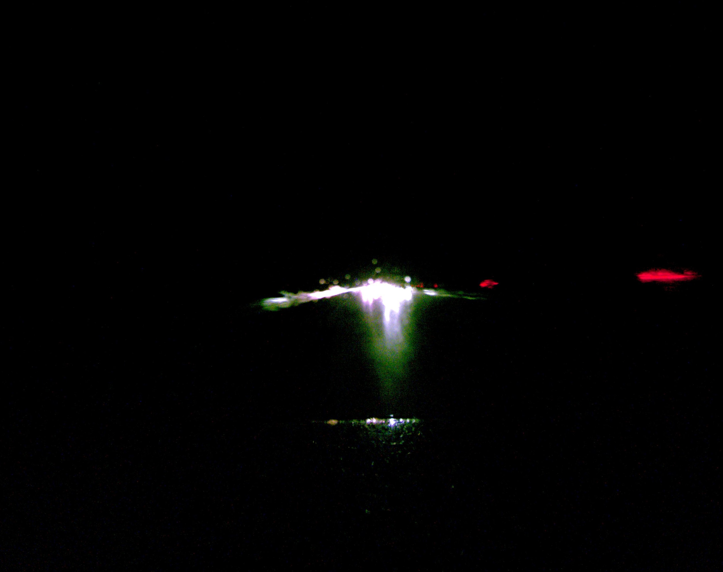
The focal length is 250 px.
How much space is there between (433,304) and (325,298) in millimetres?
16687

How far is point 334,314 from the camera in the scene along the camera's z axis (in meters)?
15.0

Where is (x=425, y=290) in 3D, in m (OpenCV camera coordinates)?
(11.84, 0.30, 48.30)

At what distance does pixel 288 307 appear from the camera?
16561 millimetres

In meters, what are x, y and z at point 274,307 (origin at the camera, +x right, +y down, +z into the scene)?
(-4.94, 1.06, 14.19)

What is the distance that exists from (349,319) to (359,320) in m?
0.56

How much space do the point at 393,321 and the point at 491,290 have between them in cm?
1493

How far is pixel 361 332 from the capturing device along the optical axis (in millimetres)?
9251

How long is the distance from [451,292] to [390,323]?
24240 millimetres

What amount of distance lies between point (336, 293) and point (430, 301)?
974 inches

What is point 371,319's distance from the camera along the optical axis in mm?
12575

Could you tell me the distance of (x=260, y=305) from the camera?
41.5ft

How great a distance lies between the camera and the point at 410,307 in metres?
17.7

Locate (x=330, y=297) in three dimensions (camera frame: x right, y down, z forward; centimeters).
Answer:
(-444, 125, 3498)

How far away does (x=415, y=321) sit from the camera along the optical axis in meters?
11.4

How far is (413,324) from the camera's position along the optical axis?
10610mm

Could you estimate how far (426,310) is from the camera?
51.2ft
